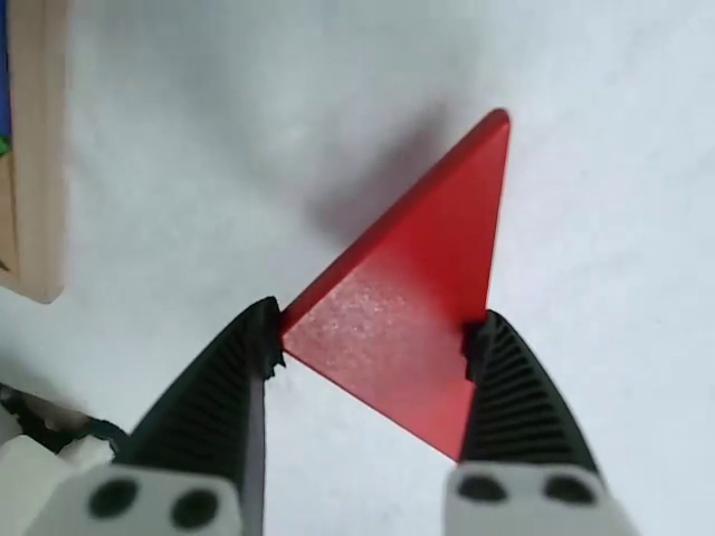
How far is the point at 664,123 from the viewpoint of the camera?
0.113m

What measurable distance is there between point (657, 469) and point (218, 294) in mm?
161

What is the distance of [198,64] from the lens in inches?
4.93

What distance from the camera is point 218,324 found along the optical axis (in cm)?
17.4

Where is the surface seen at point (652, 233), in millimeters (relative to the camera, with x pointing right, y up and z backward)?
(71, 9, -128)

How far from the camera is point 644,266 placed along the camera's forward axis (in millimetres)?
133

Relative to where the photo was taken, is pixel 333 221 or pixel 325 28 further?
pixel 333 221

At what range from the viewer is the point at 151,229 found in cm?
15.6

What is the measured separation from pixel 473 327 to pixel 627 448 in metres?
0.086

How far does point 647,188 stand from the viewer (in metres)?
0.122

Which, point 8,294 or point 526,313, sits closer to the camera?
point 526,313

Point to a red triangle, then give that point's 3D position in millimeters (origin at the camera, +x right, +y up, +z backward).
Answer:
(409,308), at (10, -10, -124)

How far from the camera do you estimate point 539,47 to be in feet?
0.360

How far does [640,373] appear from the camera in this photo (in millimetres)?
152

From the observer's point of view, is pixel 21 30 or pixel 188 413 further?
pixel 21 30

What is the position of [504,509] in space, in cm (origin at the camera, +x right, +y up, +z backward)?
(1.9, -3.5, -7.3)

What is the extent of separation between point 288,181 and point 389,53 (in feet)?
0.142

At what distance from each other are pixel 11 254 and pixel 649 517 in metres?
0.244
